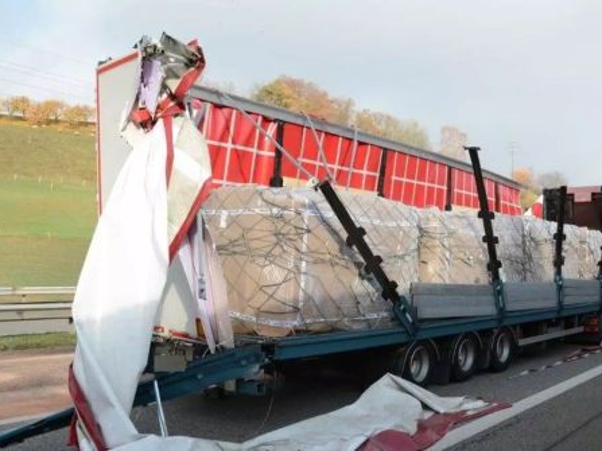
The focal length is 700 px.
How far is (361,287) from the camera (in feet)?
23.8

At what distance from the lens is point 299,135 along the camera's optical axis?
9174 millimetres

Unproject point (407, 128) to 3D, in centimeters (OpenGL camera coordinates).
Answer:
(774, 706, -5028)

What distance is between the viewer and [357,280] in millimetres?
7179

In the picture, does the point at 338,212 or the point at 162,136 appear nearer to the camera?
the point at 162,136

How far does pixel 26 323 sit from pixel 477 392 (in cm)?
1004

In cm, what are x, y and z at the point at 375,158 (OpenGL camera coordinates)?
(116, 105, -1086)

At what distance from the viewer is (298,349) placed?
6.31m

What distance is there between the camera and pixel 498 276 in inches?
382

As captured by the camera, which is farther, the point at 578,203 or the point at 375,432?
the point at 578,203

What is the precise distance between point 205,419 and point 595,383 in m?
5.26

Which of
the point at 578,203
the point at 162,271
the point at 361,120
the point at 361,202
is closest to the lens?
the point at 162,271

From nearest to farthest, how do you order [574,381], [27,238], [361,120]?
1. [574,381]
2. [27,238]
3. [361,120]

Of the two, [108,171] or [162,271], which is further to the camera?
[108,171]

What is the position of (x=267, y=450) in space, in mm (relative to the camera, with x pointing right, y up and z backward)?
(-250, -1691, -5286)

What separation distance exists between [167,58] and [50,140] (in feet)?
212

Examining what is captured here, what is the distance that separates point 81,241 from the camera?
34956 mm

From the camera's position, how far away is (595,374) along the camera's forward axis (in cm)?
972

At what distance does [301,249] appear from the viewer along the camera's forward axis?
664 cm

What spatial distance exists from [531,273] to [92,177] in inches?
1942

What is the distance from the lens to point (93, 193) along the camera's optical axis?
48.9 metres

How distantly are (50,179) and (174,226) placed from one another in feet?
163

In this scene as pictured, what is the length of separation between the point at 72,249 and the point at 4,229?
14.3 ft
